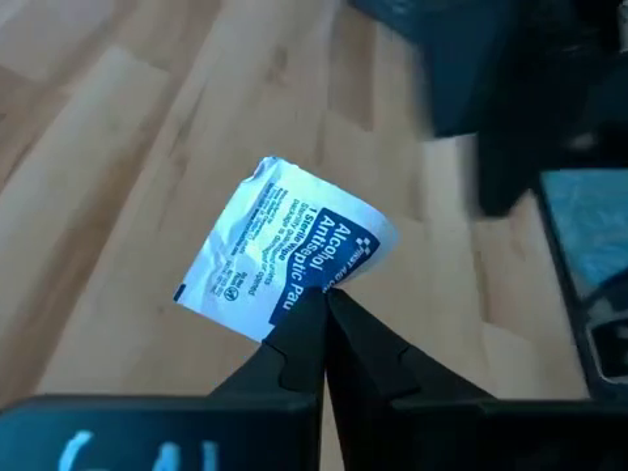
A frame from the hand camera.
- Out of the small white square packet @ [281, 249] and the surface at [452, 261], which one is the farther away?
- the surface at [452, 261]
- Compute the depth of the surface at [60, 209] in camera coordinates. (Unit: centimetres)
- 17 cm
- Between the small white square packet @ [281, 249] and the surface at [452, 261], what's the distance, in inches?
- 8 in
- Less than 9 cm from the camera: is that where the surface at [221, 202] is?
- nope
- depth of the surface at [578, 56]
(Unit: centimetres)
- 15 cm
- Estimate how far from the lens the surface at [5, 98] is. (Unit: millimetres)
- 183 mm
